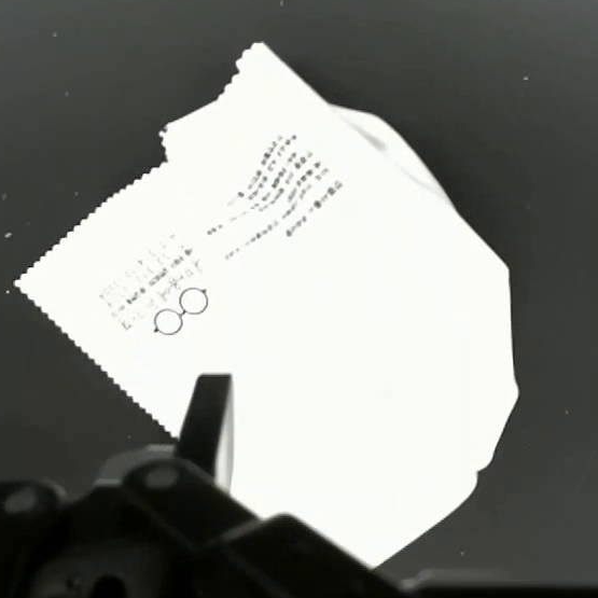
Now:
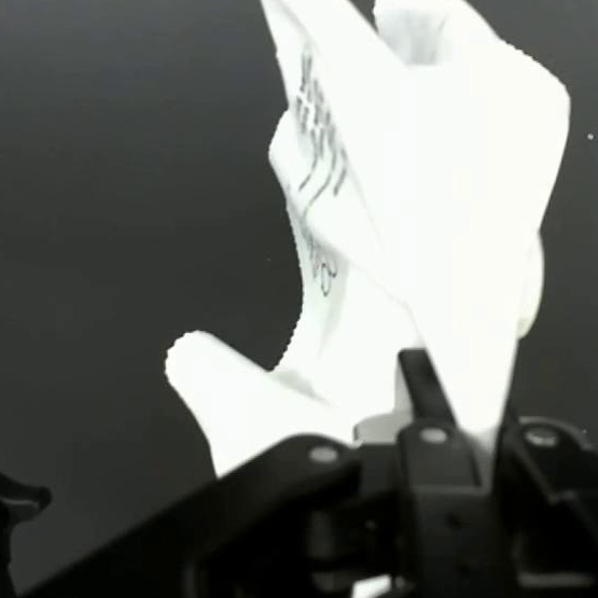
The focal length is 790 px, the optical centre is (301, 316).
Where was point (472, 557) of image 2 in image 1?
on the gripper
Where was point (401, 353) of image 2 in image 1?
moved
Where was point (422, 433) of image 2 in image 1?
on the gripper
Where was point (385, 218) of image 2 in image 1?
moved
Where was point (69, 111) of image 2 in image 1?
out of view
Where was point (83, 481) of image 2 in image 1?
out of view
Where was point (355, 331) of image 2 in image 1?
moved
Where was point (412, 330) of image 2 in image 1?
moved
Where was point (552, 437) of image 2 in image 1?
on the gripper
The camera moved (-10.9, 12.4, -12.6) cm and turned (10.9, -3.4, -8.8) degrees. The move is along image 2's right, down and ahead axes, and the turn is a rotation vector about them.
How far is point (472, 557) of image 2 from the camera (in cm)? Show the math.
Same point in image 1: it moves with the camera, so can't triangulate
Estimated depth ~ 9.2 cm
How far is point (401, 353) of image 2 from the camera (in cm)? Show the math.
Same point in image 1: it moved, so can't triangulate
Estimated depth ~ 16.4 cm
